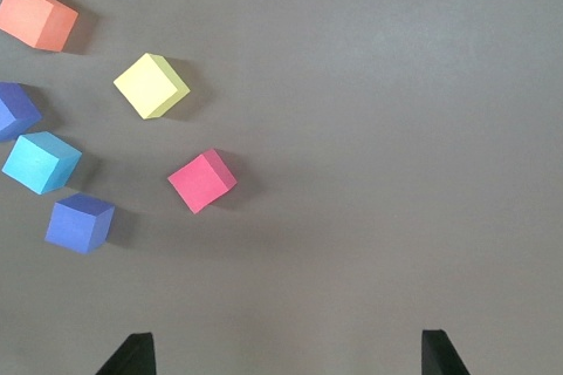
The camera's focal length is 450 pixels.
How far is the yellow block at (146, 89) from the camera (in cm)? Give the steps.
True size ~ 7.1 cm
Opposite edges: (131, 103), (172, 68)
Size in the image = sqrt((172 - 131)**2 + (103 - 68)**2) = 54 px
Distance from the camera = focal length * true size / size in the image = 450 * 7.1 / 54 = 59.2 cm
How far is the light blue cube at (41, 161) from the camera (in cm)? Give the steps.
True size ~ 7.8 cm
Opposite edges: (26, 186), (56, 138)
Size in the image = sqrt((56 - 26)**2 + (186 - 138)**2) = 57 px
Distance from the camera = focal length * true size / size in the image = 450 * 7.8 / 57 = 61.6 cm
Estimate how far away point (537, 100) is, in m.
0.634
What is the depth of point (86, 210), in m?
0.628
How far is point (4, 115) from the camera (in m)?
0.598
